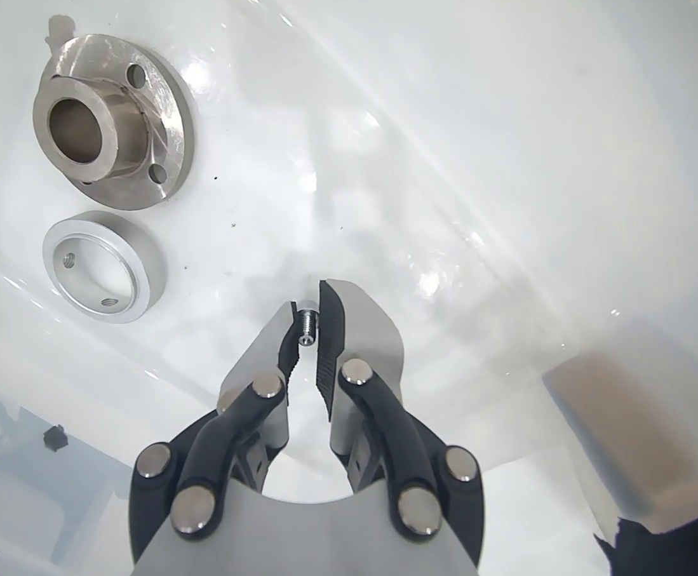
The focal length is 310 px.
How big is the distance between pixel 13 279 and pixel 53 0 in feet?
0.46

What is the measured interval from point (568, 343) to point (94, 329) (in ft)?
0.83

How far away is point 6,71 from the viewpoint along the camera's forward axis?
100 millimetres

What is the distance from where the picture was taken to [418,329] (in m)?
0.16

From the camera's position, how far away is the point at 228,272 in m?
0.14

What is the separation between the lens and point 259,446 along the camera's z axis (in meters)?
0.08

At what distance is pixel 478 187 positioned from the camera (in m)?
0.12

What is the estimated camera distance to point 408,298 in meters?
0.15

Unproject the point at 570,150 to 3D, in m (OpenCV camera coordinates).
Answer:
(0.083, -0.051, 0.119)

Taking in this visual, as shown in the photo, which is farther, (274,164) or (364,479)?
(274,164)

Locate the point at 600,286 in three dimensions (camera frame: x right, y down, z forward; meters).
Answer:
(0.113, 0.000, 0.144)

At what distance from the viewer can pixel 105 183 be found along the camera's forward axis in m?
0.11

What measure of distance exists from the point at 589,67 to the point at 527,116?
26 millimetres

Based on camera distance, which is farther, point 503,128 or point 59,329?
point 59,329

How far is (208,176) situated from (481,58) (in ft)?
0.37

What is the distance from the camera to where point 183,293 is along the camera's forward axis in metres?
0.15

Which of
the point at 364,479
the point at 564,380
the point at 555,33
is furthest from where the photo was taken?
the point at 564,380

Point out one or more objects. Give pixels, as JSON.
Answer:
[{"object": "clear tray", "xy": [462, 143]}]
